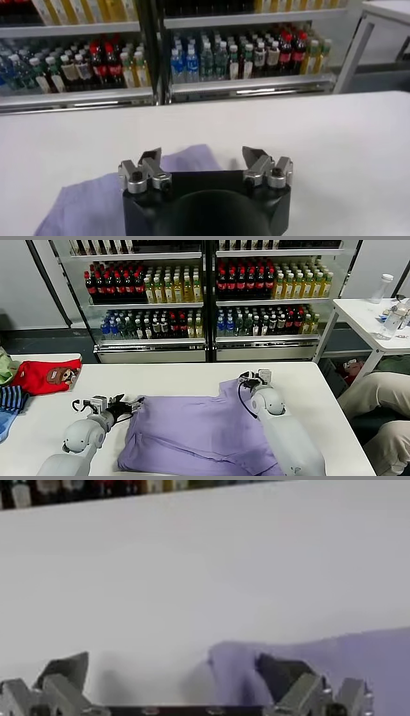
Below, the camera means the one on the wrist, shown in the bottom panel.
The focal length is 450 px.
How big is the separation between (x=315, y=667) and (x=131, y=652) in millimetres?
95

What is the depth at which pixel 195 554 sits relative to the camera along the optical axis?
1.048 feet

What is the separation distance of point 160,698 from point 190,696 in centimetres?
1.5

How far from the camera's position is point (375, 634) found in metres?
0.263

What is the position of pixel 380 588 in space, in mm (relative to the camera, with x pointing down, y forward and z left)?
(-7, 297, -108)

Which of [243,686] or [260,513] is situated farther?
[260,513]

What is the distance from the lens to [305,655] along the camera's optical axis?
9.77 inches

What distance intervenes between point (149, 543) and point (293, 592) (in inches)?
4.28

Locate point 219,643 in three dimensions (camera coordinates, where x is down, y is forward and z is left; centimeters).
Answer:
(2.4, 24.8, -0.7)

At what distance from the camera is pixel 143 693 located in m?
0.223

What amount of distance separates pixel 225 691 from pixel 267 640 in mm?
45

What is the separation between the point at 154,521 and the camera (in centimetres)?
35.2

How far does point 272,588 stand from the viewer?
292mm

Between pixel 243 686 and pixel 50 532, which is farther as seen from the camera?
pixel 50 532

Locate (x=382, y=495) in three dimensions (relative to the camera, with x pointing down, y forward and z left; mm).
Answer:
(-88, 399, -150)

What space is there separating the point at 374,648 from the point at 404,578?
2.94 inches

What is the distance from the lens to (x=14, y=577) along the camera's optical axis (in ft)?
0.943

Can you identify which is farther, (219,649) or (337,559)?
(337,559)

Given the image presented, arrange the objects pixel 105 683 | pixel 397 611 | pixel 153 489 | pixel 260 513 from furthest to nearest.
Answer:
pixel 153 489, pixel 260 513, pixel 397 611, pixel 105 683

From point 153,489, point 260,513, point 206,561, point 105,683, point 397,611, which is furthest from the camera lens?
point 153,489

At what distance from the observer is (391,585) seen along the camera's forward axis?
0.300 m

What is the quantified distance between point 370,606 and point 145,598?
135 millimetres

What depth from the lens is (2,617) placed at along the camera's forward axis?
25.9 centimetres
